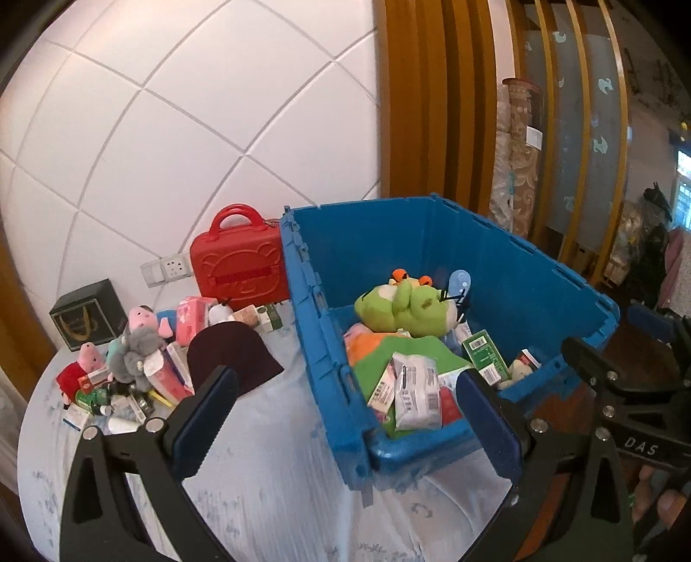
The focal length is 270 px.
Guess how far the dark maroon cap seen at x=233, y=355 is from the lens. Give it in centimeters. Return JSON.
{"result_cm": 51.7}
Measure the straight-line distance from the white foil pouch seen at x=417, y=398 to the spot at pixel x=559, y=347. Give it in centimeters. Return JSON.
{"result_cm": 26.3}
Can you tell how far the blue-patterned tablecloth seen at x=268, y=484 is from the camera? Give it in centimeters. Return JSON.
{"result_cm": 34.2}
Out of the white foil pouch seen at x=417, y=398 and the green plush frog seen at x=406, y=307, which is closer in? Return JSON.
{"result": "white foil pouch"}
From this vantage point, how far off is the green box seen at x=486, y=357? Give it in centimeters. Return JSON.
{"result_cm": 40.3}
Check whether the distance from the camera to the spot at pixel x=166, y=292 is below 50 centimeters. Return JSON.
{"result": false}
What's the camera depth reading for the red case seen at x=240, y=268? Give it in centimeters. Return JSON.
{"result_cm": 65.5}
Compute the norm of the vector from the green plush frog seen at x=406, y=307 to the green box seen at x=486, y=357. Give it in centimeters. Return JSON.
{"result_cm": 17.1}
